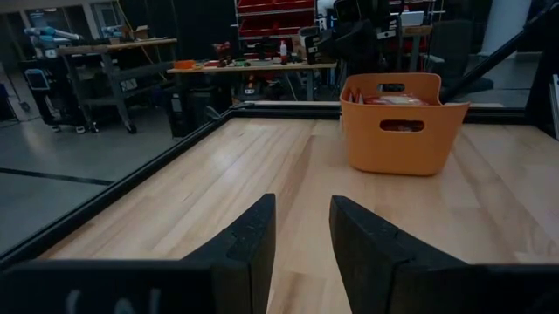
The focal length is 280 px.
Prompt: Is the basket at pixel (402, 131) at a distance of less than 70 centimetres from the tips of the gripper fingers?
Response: yes

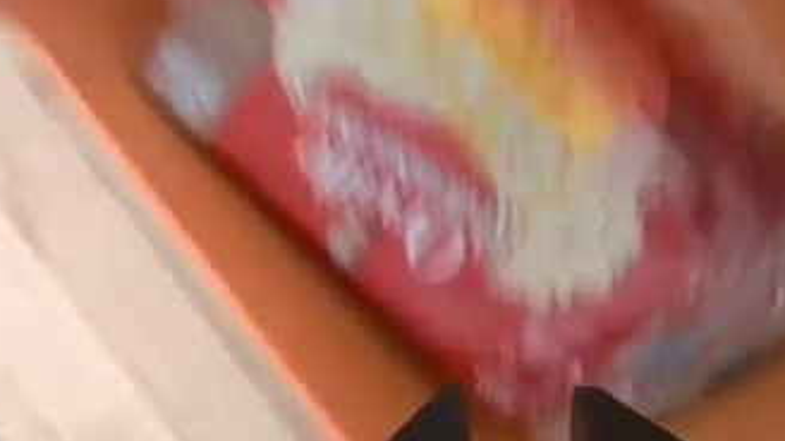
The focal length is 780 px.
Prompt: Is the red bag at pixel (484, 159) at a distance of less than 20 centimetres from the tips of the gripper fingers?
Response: yes

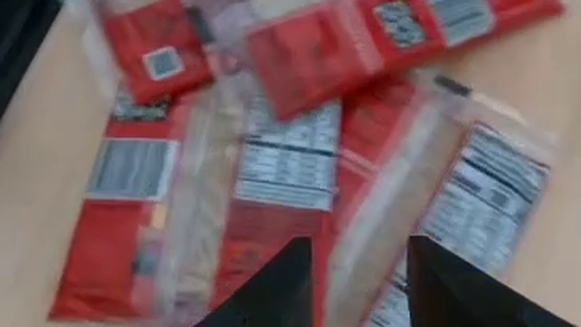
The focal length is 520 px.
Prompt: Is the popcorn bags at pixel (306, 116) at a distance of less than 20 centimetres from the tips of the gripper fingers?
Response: yes

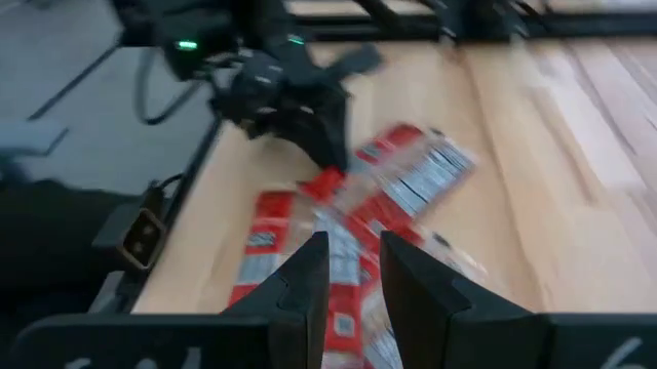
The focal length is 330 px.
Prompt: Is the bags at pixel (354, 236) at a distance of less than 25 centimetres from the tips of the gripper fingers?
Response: yes

